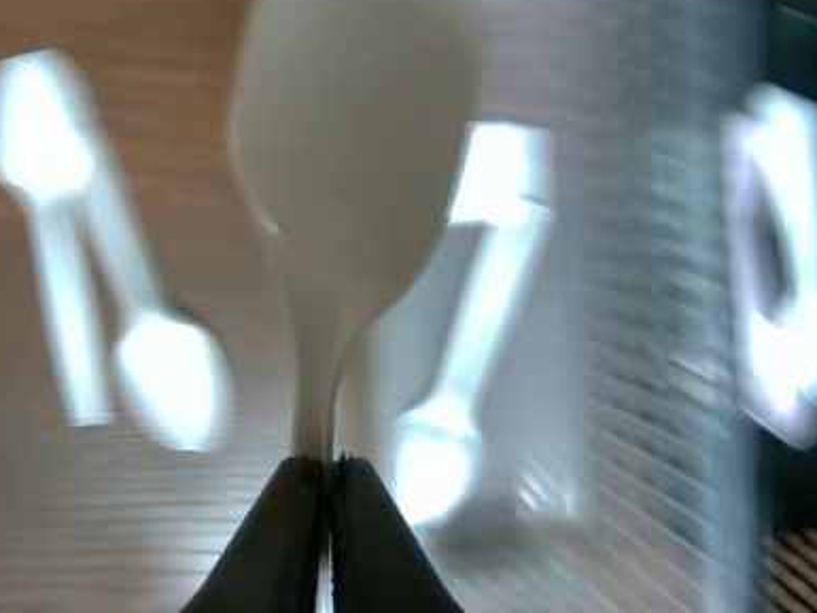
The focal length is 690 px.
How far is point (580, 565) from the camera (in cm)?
34.6
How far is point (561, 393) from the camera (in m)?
0.342
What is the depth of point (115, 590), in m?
0.322
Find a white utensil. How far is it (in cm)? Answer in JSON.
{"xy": [37, 153], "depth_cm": 30.9}
